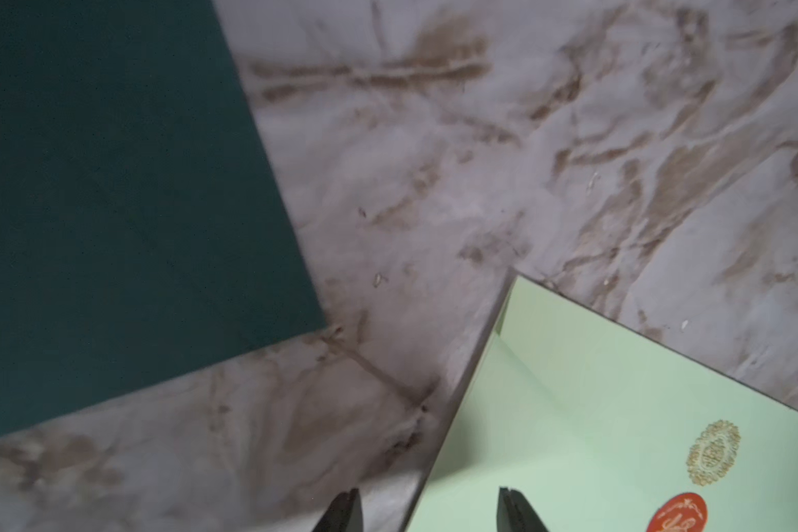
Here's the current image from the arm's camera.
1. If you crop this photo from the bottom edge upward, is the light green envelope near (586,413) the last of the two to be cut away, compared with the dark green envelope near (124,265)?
no
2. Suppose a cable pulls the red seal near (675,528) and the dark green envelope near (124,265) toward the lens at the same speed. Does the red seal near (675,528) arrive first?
no
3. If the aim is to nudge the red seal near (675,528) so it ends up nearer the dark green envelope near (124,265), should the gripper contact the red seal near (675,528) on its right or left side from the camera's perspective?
right
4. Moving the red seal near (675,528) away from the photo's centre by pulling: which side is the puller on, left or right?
right
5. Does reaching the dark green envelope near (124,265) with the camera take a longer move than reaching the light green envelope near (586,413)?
no
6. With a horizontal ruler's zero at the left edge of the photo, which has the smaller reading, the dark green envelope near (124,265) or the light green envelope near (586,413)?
the dark green envelope
